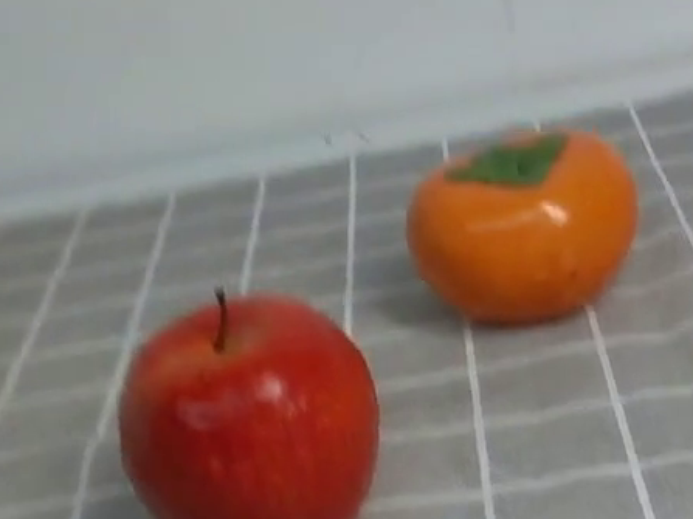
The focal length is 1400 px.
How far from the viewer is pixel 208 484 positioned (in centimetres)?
40.7

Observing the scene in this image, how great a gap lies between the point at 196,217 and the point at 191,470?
325 mm

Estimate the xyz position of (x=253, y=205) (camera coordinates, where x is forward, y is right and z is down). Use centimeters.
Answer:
(71.7, -4.7, -2.7)

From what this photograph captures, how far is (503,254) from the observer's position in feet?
1.671

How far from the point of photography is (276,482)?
1.334 feet

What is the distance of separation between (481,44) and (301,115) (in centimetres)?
10.6

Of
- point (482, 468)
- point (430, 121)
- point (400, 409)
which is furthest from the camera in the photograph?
point (430, 121)

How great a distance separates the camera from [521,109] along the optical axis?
0.757m

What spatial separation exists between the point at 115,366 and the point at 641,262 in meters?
0.221

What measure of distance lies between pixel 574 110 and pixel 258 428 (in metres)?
0.380

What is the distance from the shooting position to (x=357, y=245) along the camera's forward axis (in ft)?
2.113

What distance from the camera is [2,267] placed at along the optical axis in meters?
0.714

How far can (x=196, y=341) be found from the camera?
1.402ft

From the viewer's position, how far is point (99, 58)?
0.777 metres

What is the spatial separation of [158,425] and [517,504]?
11.6 centimetres

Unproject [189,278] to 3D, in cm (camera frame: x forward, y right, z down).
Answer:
(65.3, -7.2, 0.9)

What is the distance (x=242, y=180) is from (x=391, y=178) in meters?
0.088

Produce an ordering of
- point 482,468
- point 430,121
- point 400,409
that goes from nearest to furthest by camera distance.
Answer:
point 482,468, point 400,409, point 430,121

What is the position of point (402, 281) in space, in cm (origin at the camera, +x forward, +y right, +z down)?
(60.2, 2.4, 0.9)

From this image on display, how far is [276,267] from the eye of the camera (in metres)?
0.642

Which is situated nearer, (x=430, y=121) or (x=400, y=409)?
(x=400, y=409)
